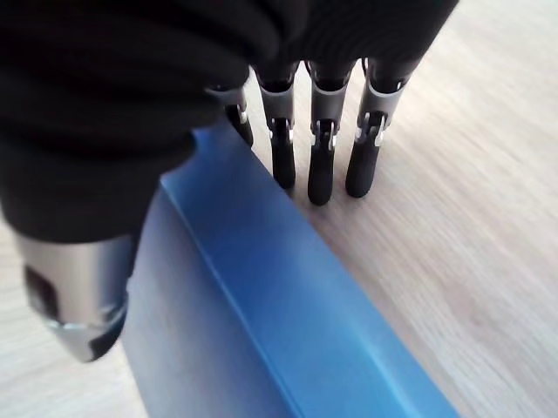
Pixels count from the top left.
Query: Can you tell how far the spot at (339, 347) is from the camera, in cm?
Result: 7.5 centimetres
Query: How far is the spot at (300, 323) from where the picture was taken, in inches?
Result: 2.8 inches
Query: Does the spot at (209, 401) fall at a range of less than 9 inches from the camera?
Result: yep
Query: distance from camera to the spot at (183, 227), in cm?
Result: 8.2 centimetres
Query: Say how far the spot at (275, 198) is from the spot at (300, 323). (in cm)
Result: 4.0 centimetres
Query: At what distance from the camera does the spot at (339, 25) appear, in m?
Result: 0.061 metres
